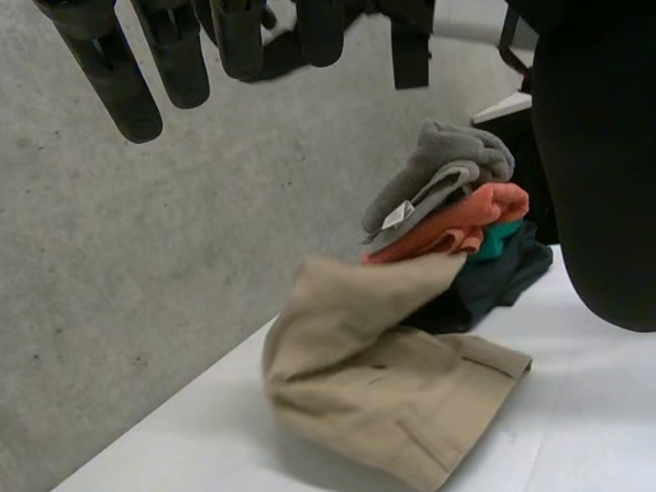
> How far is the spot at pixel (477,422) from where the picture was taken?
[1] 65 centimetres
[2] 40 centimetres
2
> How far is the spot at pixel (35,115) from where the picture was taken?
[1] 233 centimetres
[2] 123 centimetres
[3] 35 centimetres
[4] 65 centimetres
4
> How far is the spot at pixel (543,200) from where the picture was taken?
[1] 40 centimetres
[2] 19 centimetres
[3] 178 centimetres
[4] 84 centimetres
3
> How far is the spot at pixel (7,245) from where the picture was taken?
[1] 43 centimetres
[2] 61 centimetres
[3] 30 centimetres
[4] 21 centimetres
2
